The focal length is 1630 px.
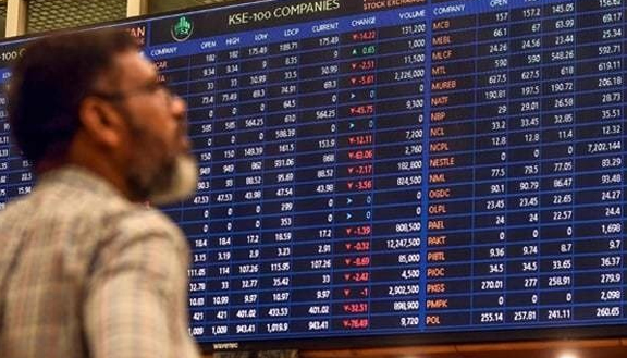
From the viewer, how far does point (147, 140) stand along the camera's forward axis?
211cm

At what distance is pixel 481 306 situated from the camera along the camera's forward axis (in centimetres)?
778

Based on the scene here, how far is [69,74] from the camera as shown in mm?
2067

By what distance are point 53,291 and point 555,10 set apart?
20.8ft

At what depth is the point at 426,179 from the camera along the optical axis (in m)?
8.08

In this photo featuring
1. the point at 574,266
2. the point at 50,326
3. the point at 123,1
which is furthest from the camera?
the point at 123,1

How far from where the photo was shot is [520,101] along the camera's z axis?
7964 millimetres

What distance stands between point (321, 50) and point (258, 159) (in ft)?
2.18

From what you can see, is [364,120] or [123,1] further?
[123,1]

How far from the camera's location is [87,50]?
82.1 inches

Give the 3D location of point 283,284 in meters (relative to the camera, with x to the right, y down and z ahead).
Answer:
(-0.15, 0.54, 8.32)

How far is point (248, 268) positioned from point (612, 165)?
78.1 inches

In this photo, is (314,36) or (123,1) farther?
(123,1)

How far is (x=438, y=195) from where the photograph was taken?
8025mm

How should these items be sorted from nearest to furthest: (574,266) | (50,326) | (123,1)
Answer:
(50,326)
(574,266)
(123,1)

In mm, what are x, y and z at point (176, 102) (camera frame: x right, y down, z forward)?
(-184, -102, 2194)

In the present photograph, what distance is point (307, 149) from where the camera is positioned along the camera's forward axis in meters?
8.48

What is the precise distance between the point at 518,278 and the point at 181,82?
2.37 metres

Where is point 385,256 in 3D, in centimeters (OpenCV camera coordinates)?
(36, 38, 808)

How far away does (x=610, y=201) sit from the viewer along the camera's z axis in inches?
299

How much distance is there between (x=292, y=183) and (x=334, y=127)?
1.19 ft

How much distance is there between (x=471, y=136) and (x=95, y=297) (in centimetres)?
625

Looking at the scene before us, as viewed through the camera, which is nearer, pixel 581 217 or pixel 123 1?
pixel 581 217
